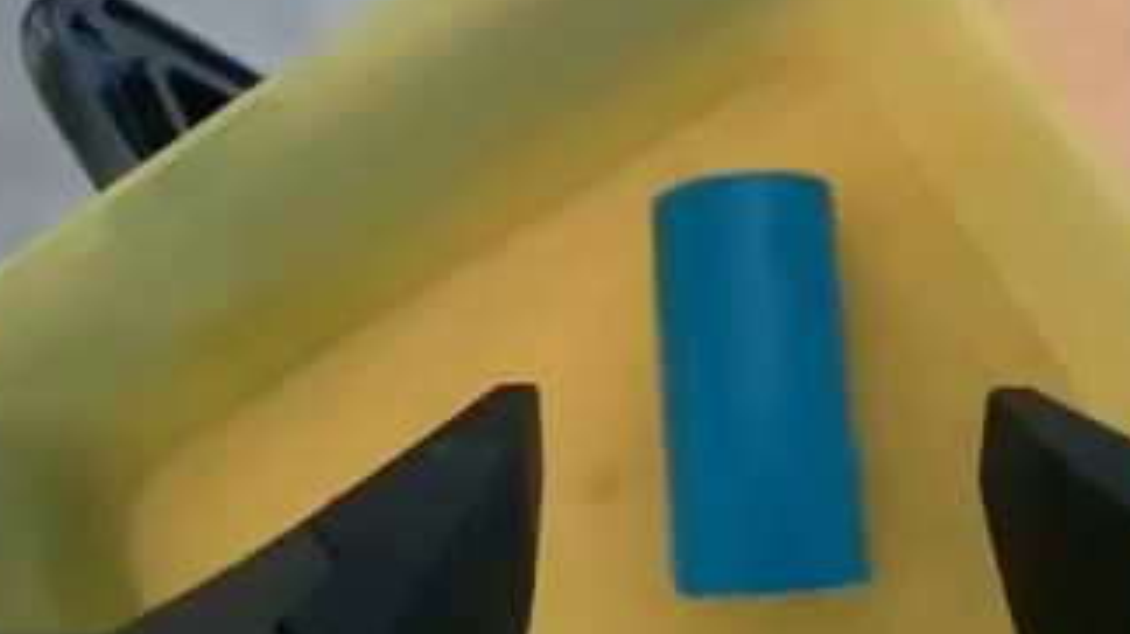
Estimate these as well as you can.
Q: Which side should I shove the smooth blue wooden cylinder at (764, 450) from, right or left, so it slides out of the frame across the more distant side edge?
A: right
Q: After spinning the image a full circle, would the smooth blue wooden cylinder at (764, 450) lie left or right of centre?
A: right
